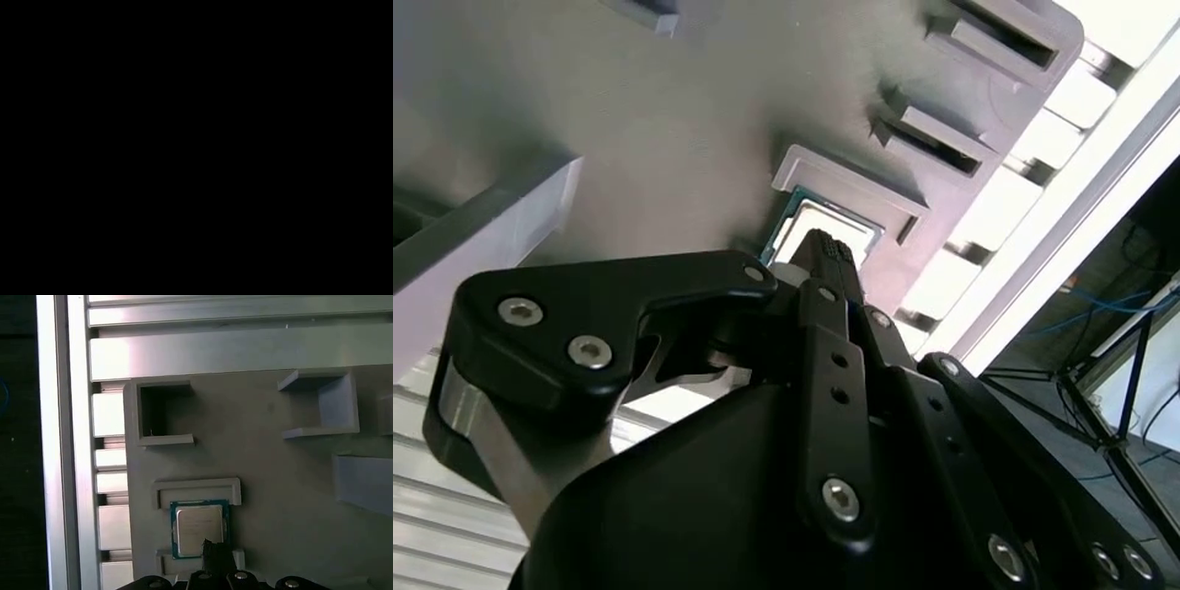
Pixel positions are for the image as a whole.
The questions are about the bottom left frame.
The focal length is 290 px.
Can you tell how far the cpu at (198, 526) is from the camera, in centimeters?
19 cm
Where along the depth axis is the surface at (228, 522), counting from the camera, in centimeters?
19 cm
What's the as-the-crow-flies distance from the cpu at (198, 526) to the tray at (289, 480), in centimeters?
7 cm
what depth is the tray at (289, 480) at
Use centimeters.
20 cm
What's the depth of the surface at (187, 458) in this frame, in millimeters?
202 mm
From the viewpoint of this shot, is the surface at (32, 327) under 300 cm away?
yes
